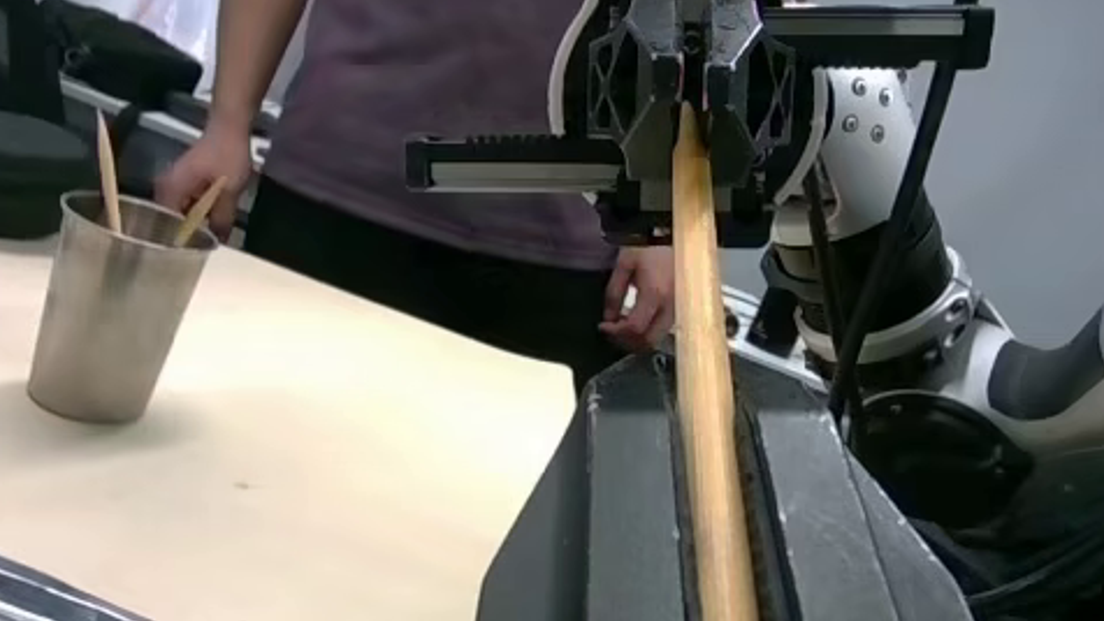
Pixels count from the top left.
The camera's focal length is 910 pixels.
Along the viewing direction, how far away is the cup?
The camera is 38.7 centimetres from the cup.

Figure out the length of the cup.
Probably 10.2 centimetres.

